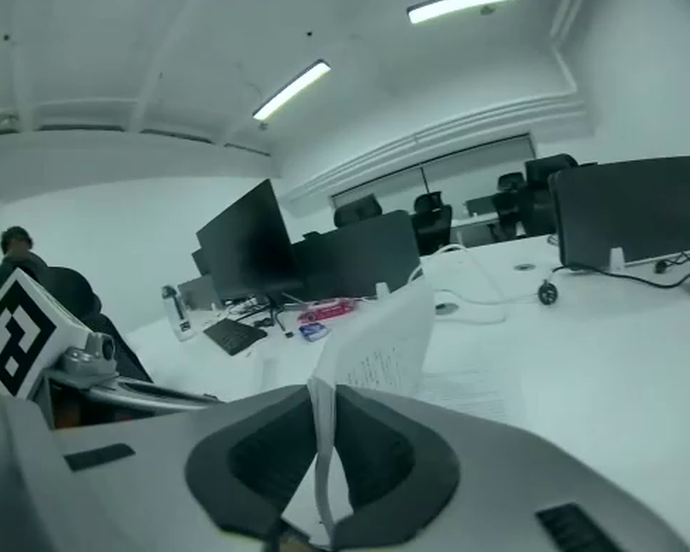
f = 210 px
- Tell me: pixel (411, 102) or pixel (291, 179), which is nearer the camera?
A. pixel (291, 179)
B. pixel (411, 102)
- B
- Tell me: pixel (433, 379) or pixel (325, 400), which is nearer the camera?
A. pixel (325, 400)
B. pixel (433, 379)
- A
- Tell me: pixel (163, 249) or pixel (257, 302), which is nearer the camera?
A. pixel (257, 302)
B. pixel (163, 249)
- A
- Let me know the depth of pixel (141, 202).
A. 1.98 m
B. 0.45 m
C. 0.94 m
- A
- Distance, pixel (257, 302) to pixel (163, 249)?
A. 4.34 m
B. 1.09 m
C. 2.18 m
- C
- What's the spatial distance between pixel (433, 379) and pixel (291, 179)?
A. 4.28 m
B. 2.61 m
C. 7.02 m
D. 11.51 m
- A
